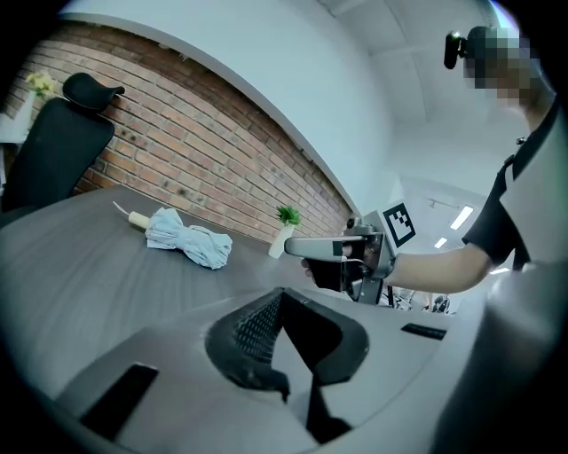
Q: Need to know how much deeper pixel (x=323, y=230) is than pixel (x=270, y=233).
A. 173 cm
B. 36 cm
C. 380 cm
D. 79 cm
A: B
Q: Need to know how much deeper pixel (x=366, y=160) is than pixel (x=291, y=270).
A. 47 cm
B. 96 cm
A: A
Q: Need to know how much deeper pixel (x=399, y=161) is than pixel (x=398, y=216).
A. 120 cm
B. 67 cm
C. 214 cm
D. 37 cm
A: A
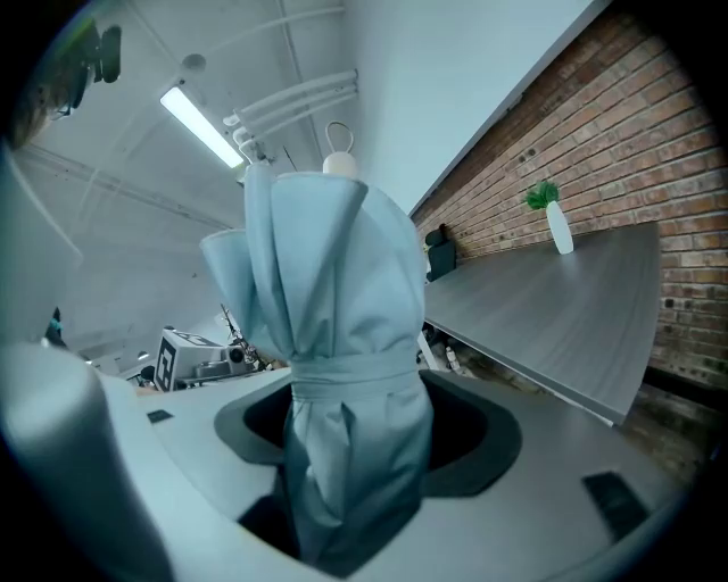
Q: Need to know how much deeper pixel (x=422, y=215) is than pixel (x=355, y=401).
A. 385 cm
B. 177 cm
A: B
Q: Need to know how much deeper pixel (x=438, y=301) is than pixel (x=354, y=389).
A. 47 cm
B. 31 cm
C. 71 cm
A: C
